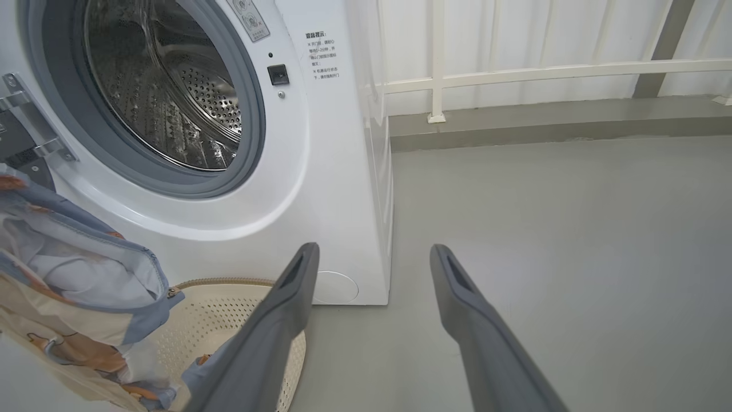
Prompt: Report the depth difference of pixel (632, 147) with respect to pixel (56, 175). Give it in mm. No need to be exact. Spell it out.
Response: Four hundred fifty-eight millimetres

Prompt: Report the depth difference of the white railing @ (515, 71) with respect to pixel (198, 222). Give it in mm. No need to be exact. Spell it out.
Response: Five hundred five millimetres

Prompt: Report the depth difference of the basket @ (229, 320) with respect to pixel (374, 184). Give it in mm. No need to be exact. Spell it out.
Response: One hundred fifty-two millimetres

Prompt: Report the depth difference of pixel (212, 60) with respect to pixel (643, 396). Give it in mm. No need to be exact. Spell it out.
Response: Two hundred thirty-two millimetres

